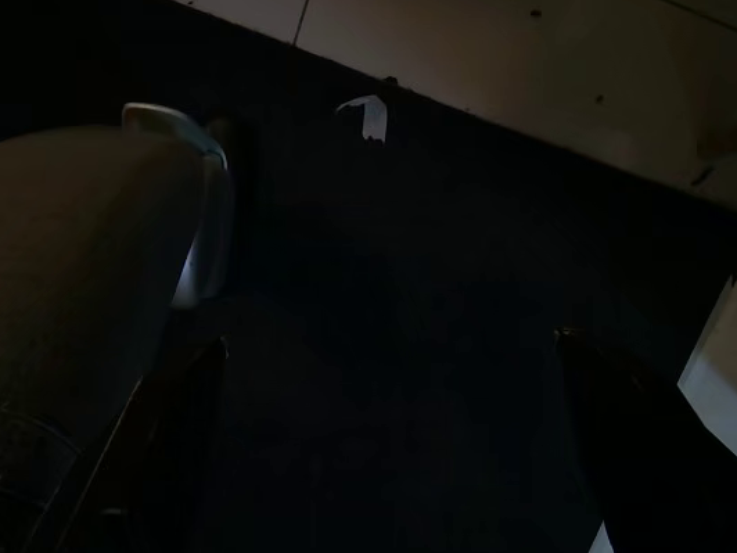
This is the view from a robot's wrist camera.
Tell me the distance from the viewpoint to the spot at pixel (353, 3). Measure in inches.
That's 22.1 inches.
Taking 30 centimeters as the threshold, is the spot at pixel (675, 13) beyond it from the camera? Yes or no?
yes
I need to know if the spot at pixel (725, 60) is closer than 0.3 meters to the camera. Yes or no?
no
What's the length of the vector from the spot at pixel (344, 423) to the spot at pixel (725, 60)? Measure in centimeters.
~56.4 centimeters
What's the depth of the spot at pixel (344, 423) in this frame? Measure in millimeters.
It's roughly 662 millimeters from the lens.
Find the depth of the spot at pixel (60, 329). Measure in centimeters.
About 10.3 centimeters from the camera.
